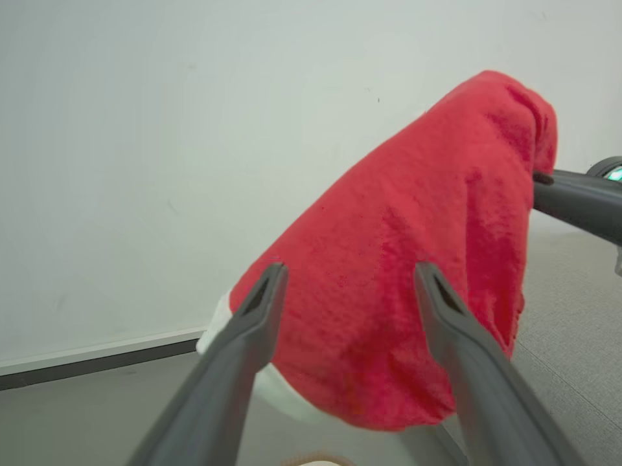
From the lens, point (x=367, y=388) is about 123 millimetres away.
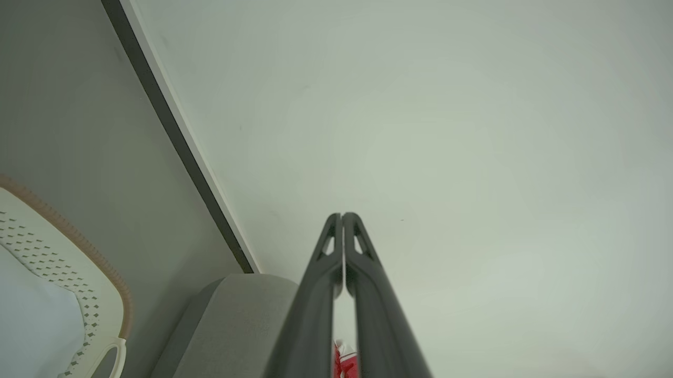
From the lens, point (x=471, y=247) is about 834 millimetres away.
